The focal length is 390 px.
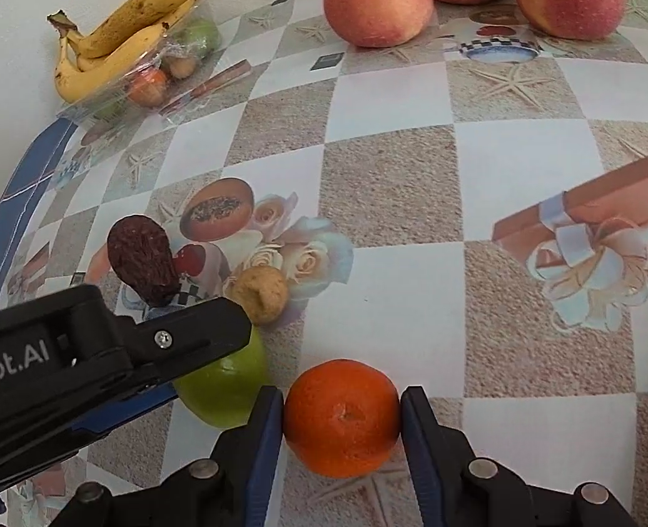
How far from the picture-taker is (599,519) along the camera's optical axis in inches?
1.89

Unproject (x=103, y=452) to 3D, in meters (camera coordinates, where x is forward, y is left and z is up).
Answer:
(0.170, 0.126, -0.102)

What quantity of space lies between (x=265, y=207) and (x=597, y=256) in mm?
156

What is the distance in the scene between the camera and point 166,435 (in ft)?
0.527

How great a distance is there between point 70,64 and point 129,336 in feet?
1.338

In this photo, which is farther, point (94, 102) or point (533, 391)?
point (94, 102)

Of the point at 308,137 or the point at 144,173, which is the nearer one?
the point at 308,137

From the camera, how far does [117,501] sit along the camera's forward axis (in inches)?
2.51

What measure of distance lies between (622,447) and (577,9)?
0.222 meters

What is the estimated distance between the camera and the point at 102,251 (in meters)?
0.245

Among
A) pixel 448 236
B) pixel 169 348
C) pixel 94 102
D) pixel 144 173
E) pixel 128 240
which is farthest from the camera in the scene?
pixel 94 102

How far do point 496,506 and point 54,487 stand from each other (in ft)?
0.860

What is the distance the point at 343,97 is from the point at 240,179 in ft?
0.250

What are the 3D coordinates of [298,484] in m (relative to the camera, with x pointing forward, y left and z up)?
(0.129, 0.011, -0.084)

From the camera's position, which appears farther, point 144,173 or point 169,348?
point 144,173

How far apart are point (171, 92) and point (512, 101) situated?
29.6cm

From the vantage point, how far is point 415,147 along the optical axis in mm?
172

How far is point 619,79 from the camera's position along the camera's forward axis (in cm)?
14.6

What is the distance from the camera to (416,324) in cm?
14.1

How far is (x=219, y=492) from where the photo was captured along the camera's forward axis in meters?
0.069

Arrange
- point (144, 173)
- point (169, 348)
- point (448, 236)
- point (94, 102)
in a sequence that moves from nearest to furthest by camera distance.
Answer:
point (169, 348) < point (448, 236) < point (144, 173) < point (94, 102)

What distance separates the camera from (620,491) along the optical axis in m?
0.083

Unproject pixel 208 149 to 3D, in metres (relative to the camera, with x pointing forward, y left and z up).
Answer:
(0.240, 0.077, 0.077)
